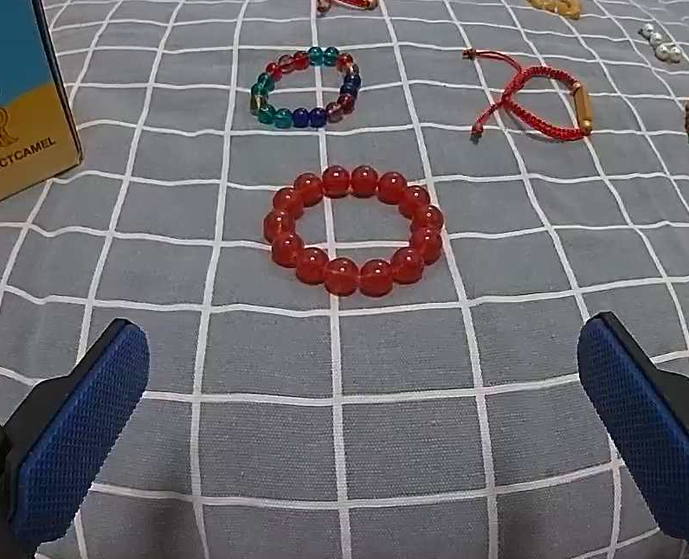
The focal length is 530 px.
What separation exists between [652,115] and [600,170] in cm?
8.3

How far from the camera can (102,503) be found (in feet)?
0.533

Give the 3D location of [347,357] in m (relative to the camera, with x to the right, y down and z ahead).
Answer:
(0.001, 0.029, 0.193)

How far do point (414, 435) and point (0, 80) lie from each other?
223mm

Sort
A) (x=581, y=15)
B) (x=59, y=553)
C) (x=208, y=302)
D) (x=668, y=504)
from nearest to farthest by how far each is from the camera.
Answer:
(x=668, y=504), (x=59, y=553), (x=208, y=302), (x=581, y=15)

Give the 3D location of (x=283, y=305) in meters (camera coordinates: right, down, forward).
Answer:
(-0.024, 0.011, 0.206)

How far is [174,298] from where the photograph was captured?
0.672 feet

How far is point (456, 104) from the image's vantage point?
0.282m

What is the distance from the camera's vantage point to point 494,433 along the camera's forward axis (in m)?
0.177

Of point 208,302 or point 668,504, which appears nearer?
point 668,504

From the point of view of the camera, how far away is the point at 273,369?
18.9 cm

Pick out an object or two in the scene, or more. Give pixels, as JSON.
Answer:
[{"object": "multicolour bead bracelet", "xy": [305, 87]}, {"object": "red bead bracelet", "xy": [355, 230]}]

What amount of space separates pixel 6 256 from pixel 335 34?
0.236 meters

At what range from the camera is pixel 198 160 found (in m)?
0.255

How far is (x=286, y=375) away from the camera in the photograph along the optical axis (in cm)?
18.8

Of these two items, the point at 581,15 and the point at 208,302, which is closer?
the point at 208,302

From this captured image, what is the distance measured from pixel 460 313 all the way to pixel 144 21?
29.2 centimetres

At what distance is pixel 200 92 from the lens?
0.926 feet
